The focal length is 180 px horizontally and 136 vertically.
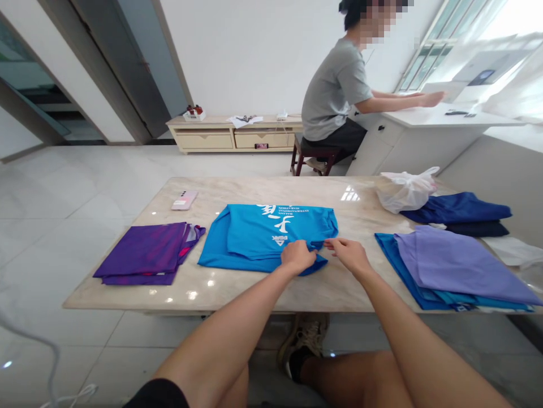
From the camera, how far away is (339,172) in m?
1.41

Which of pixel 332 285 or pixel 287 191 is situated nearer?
pixel 332 285

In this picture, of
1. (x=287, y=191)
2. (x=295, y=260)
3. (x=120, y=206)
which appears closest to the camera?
(x=295, y=260)

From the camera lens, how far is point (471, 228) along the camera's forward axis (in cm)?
58.8

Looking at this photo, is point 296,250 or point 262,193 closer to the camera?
point 296,250

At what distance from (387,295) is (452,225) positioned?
48.5 centimetres

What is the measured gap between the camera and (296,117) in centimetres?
184.3

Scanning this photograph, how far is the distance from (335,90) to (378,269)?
1132 millimetres

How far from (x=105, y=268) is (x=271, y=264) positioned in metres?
0.46

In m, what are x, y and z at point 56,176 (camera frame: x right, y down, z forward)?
(-2.088, -0.351, 1.607)

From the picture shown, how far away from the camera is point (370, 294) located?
0.33 metres

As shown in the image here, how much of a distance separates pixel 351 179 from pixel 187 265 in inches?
34.71

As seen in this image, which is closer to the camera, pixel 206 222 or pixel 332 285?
pixel 332 285

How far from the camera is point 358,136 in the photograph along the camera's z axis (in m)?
1.21

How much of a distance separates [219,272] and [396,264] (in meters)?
0.50

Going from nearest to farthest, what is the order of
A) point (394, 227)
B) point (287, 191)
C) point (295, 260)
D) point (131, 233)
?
point (295, 260) < point (131, 233) < point (394, 227) < point (287, 191)

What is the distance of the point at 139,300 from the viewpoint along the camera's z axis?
42.6 cm

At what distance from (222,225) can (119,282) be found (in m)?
0.33

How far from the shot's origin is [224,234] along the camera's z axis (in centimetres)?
57.2

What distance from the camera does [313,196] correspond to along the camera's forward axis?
0.77 m

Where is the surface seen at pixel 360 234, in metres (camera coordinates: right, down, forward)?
(0.295, 0.135, 0.603)

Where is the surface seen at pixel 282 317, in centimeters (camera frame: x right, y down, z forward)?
(7.3, 106.3, 124.5)

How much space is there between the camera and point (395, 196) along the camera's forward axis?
64.4cm
